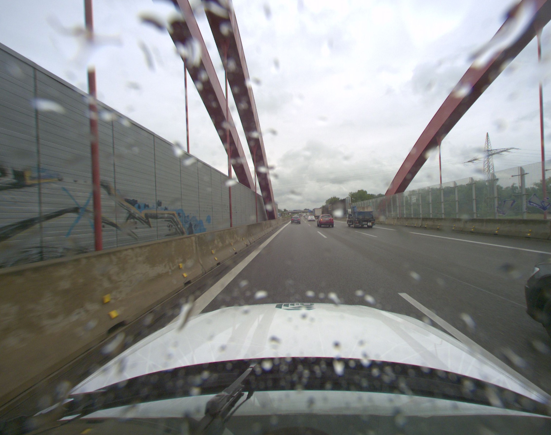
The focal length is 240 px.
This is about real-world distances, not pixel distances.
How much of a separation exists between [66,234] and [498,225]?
804 inches

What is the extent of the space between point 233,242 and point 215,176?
309 inches

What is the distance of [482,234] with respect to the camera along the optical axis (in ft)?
49.0

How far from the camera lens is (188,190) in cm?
1179

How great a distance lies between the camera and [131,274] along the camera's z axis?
3.75 meters

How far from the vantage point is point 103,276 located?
3281 millimetres

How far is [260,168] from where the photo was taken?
93.3 ft

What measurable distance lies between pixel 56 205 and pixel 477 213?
23.4 metres

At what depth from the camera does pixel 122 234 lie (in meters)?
7.30

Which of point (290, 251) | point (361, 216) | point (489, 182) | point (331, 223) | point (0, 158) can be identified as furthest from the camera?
point (331, 223)

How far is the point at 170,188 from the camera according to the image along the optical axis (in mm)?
10168

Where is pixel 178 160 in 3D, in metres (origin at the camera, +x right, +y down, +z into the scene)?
(-4.35, -2.55, 10.90)

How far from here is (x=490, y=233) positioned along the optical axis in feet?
47.0

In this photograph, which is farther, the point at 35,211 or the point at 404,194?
the point at 404,194

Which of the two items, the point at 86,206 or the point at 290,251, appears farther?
the point at 290,251

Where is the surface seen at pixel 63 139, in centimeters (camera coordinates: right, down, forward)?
(-473, -175, 562)

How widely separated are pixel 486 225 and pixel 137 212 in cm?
1984

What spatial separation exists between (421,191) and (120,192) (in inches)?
1080

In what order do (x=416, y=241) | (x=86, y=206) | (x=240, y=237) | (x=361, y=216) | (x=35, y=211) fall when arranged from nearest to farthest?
1. (x=35, y=211)
2. (x=86, y=206)
3. (x=240, y=237)
4. (x=416, y=241)
5. (x=361, y=216)

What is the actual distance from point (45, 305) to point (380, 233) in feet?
62.0

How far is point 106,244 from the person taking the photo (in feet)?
22.2

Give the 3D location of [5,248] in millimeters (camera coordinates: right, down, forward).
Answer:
(-4761, 544, 4530)

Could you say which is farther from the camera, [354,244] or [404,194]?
[404,194]
